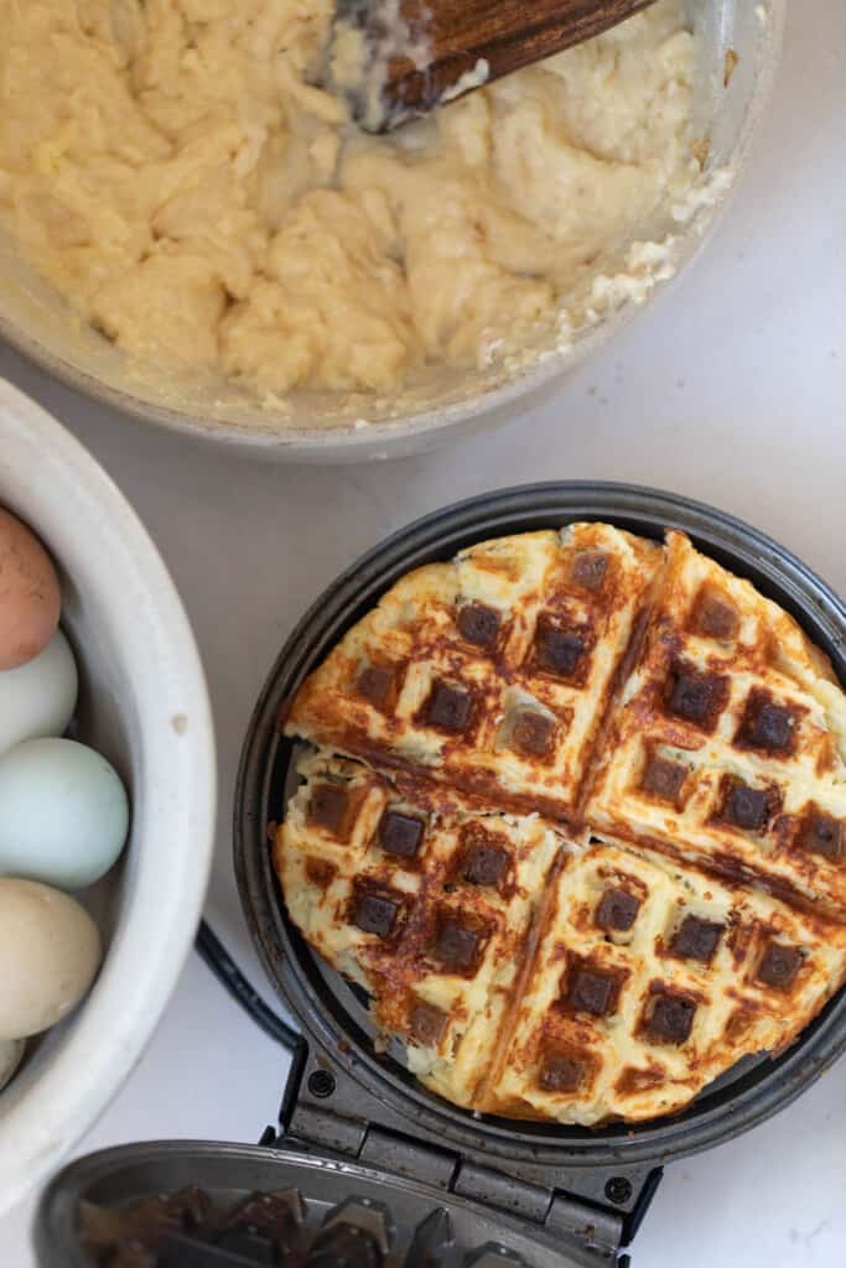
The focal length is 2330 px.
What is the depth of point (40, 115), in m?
0.670
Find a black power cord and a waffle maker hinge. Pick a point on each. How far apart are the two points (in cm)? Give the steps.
Black power cord: pixel (243, 990), depth ≈ 71.6 cm
Waffle maker hinge: pixel (471, 1178), depth ≈ 65.7 cm
Offset across the image ≈ 8.2 cm
Depth offset = 71.6 - 65.7 = 5.9 cm
Straight-line distance = √(offset across the image² + depth offset²) = √(8.2² + 5.9²) = 10.1 cm
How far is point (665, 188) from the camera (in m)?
0.683
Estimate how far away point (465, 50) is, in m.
0.685
